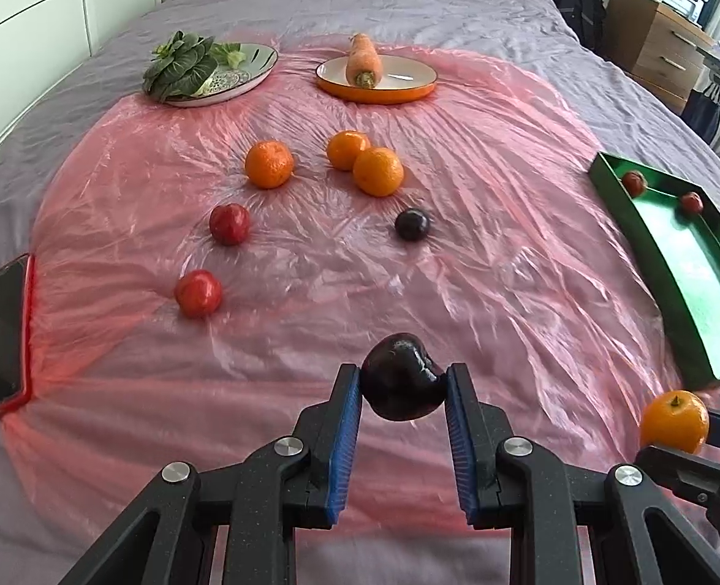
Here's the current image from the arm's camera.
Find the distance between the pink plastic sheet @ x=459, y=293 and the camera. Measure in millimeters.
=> 254 mm
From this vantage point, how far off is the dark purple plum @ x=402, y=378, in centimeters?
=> 11.1 cm
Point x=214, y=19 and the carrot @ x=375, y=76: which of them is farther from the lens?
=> point x=214, y=19
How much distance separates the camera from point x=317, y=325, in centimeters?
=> 23.9 cm
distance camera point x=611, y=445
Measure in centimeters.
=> 19.0 cm
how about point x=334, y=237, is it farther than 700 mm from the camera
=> no
